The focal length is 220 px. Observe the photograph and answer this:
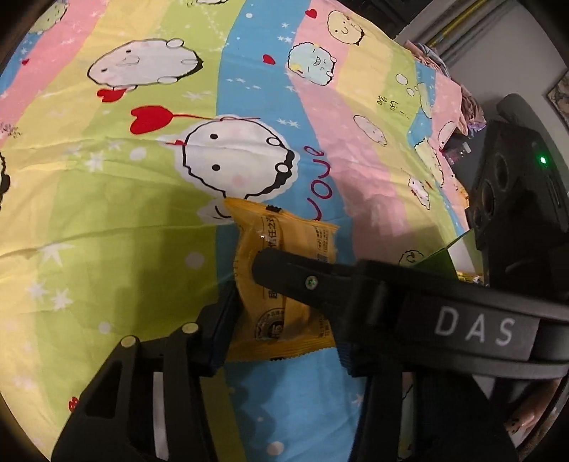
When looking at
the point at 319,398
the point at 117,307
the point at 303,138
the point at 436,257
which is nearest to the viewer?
the point at 117,307

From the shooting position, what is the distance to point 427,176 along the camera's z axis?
16.04 inches

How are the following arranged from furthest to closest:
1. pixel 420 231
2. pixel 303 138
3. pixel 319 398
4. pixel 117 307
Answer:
pixel 420 231, pixel 303 138, pixel 319 398, pixel 117 307

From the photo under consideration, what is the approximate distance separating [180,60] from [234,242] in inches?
10.55

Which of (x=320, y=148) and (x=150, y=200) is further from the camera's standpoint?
(x=320, y=148)

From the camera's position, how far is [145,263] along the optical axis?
0.341ft

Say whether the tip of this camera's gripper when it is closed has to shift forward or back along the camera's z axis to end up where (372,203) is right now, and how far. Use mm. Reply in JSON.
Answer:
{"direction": "forward", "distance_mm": 96}

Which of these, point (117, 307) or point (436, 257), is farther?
point (436, 257)

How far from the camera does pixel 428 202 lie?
0.326 meters

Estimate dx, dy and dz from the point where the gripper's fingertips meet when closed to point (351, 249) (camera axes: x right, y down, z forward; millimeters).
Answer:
(57, -20, 50)

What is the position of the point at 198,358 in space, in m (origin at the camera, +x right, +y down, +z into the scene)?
(-0.031, 0.045, 0.064)

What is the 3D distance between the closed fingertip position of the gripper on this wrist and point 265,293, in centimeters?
3.4

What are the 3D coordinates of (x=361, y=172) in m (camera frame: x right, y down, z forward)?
(0.091, -0.073, 0.245)

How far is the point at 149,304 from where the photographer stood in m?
0.096

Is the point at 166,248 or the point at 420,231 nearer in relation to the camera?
the point at 166,248

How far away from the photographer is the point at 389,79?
37.7 cm

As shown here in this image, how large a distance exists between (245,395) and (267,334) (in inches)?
1.75

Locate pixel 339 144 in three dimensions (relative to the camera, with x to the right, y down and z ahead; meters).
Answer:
(0.068, -0.110, 0.252)

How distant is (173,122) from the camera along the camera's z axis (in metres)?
0.153

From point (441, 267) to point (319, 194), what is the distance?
12.2 cm

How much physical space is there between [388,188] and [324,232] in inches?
7.10

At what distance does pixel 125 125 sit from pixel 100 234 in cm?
9.8

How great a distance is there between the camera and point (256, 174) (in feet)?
0.558

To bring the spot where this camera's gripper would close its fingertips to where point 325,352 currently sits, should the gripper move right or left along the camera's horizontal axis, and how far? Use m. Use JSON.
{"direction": "right", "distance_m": 0.027}

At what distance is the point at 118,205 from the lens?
10.6cm

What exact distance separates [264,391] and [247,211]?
0.103 metres

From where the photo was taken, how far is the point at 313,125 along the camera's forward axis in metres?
0.246
